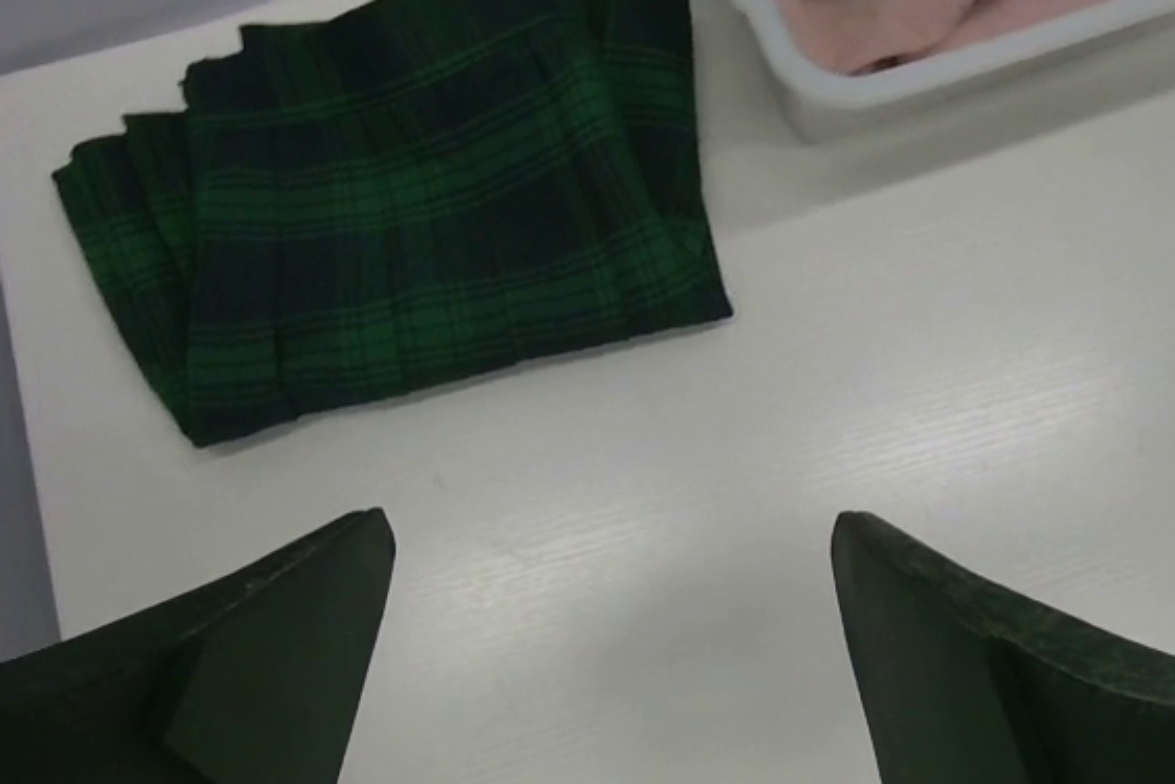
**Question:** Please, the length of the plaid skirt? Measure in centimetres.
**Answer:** 32.2

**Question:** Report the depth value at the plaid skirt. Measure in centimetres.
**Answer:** 40.7

